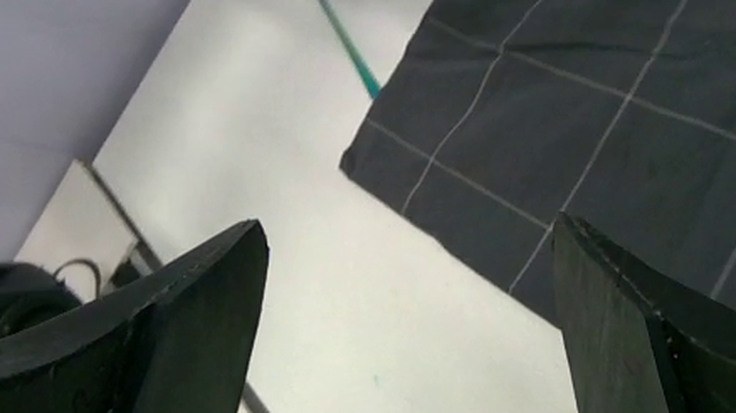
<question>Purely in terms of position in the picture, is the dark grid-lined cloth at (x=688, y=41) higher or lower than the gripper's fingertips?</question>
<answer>Higher.</answer>
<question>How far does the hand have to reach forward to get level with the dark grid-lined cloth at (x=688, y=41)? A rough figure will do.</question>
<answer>0.20 m.</answer>
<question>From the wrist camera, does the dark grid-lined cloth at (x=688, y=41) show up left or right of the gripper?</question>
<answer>Right.</answer>
